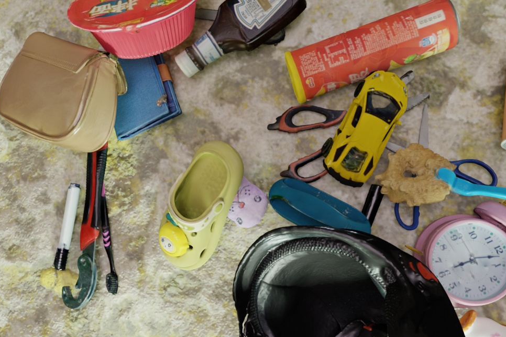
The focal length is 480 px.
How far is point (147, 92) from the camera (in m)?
0.69
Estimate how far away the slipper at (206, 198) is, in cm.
62.9
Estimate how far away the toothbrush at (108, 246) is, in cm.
70.4
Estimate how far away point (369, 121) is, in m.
0.60
